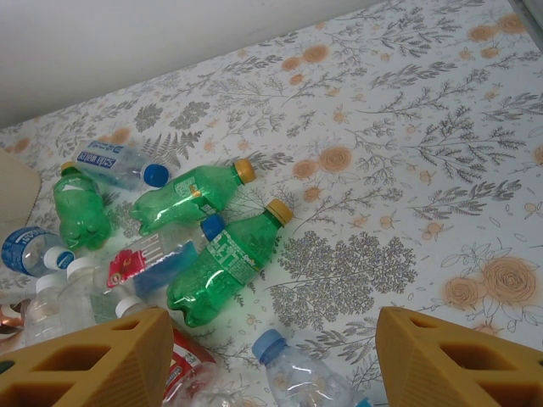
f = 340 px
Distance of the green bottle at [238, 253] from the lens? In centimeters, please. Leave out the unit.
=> 33.8
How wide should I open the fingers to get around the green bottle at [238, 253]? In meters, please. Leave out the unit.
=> 0.057
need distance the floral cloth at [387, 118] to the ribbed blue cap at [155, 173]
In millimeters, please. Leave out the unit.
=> 315
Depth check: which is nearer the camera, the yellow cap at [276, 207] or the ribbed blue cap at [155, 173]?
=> yellow cap
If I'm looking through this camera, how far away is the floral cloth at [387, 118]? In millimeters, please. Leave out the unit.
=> 421
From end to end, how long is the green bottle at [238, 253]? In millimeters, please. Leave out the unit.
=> 153
